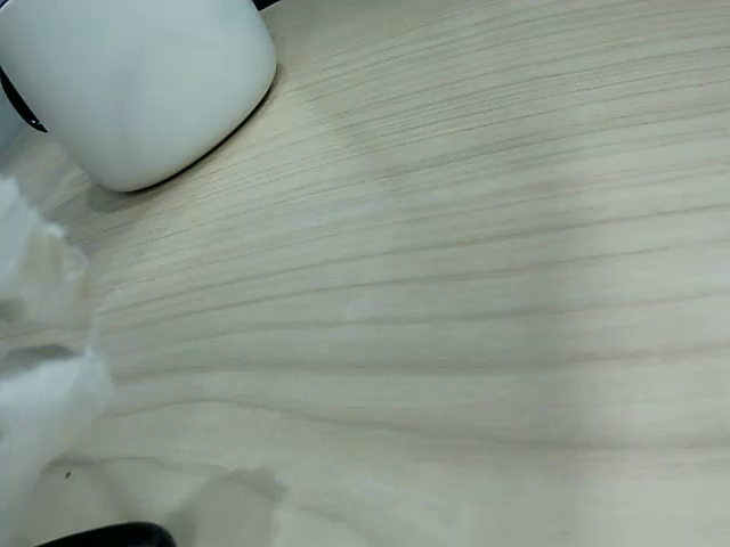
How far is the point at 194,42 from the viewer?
172 mm

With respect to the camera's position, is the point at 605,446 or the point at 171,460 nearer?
the point at 605,446

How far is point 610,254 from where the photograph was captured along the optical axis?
0.312 ft

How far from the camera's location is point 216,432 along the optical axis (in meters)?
0.110

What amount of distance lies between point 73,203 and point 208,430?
0.179 metres

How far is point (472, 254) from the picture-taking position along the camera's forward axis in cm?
11.0

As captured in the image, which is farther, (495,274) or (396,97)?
(396,97)

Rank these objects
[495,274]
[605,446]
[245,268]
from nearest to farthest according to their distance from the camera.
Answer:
[605,446], [495,274], [245,268]

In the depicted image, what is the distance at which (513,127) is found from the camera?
129 millimetres

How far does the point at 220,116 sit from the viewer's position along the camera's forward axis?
0.189 m

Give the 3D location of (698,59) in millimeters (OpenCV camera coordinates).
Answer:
(62, -47, 118)

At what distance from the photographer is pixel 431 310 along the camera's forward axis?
0.106 metres

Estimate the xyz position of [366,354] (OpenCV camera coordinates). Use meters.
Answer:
(-0.005, 0.010, 0.107)

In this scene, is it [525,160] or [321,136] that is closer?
[525,160]

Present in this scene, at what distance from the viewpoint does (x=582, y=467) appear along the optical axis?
0.076m

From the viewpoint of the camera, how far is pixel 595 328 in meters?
0.088

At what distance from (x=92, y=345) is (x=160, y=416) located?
0.046 m

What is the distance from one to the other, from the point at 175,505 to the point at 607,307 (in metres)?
0.075

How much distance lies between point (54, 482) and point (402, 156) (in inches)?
4.06

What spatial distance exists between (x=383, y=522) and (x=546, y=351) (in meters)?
0.032

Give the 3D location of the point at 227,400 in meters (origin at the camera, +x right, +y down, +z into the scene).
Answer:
(-0.030, 0.020, 0.115)

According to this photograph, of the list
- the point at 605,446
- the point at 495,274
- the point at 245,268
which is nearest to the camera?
the point at 605,446

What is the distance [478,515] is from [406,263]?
0.166ft
